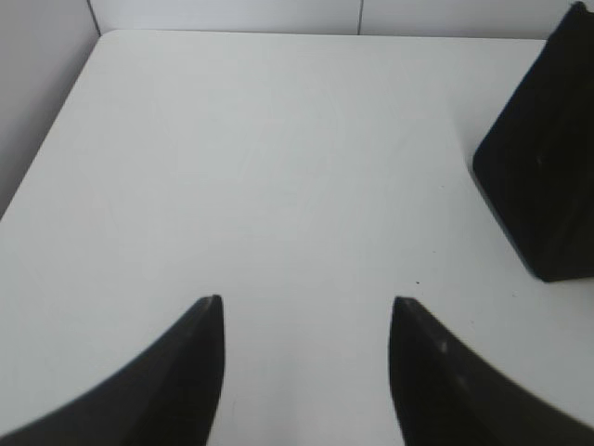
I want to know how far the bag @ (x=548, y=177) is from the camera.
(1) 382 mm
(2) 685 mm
(1) 382 mm
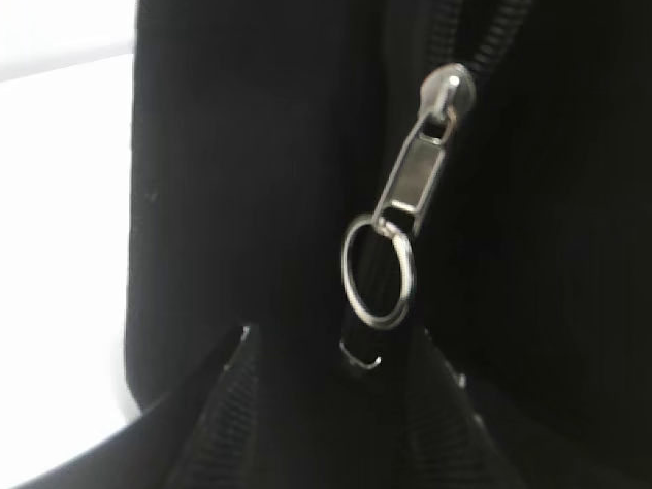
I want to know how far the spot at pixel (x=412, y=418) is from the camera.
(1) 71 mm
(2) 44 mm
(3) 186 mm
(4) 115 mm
(4) 115 mm
